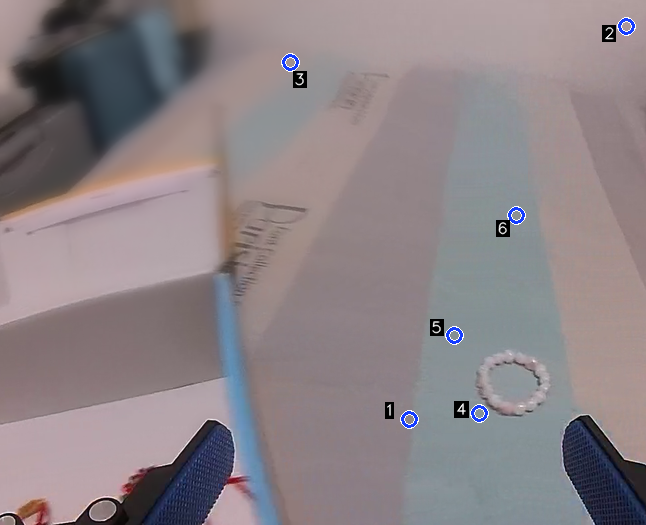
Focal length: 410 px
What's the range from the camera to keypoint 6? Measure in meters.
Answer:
Approximately 0.544 metres.
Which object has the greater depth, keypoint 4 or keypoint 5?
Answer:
Keypoint 5.
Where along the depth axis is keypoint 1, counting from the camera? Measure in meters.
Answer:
Approximately 0.310 metres.
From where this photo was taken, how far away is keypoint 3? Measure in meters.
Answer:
Approximately 1.035 metres.
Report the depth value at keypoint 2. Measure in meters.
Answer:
Approximately 0.760 metres.
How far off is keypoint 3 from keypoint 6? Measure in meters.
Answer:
Approximately 0.783 metres.
